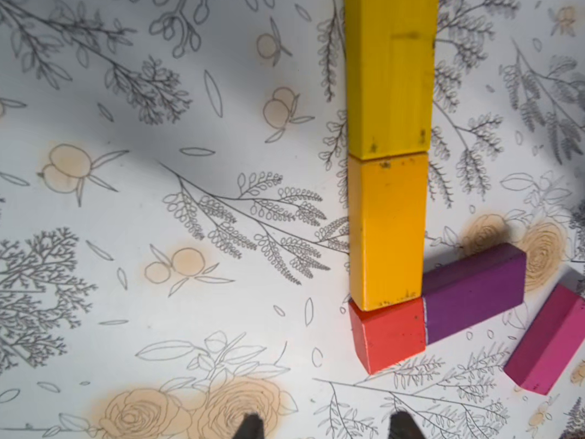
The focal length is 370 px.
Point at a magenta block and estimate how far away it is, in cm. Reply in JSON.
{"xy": [554, 335], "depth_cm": 20.7}
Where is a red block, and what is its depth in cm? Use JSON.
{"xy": [387, 328], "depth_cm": 16.1}
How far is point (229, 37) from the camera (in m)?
0.12
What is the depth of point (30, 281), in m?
0.12
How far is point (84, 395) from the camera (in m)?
0.14
